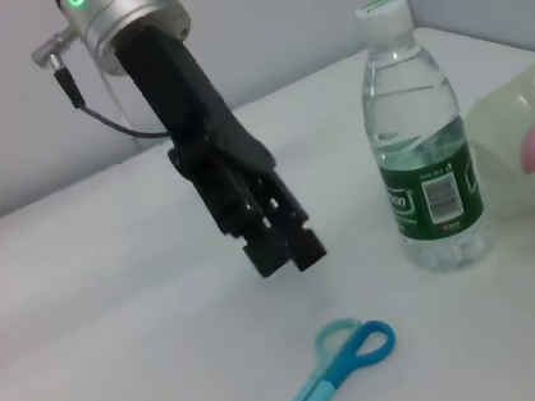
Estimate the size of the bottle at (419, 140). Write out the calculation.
True size ≈ 17.8 cm
Opposite edges: (374, 1), (460, 267)
Size in pixels = sqrt((460 - 374)^2 + (267 - 1)^2) = 280 px
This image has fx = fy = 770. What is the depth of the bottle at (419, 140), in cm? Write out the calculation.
Depth = focal length * true size / size in pixels = 770 * 17.8 / 280 = 49.0 cm
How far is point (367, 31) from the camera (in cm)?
44.4
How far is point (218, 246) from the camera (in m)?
0.635
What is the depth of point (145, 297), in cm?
59.6
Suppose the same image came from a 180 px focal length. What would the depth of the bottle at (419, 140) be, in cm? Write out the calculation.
Depth = focal length * true size / size in pixels = 180 * 17.8 / 280 = 11.4 cm
